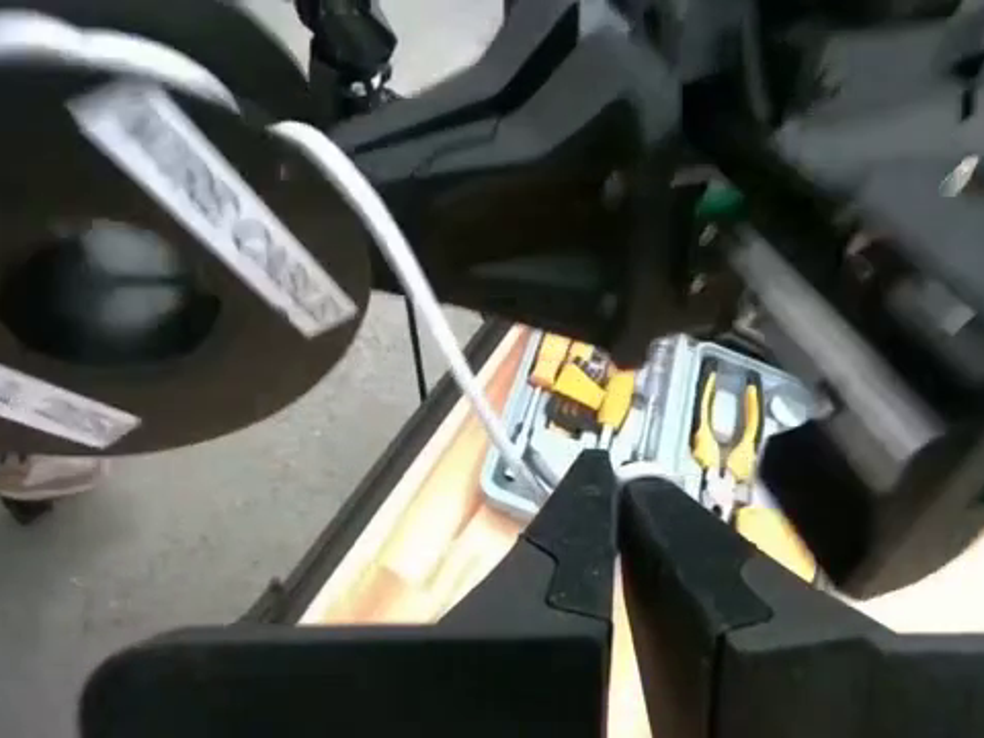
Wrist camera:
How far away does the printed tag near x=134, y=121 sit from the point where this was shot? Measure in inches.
The camera is 2.8 inches from the printed tag near x=134, y=121.
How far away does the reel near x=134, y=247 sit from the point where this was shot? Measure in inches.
The camera is 3.4 inches from the reel near x=134, y=247.
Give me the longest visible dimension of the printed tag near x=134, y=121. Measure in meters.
I'd say 0.042 meters.
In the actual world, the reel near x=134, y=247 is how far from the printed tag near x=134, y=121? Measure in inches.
0.8 inches
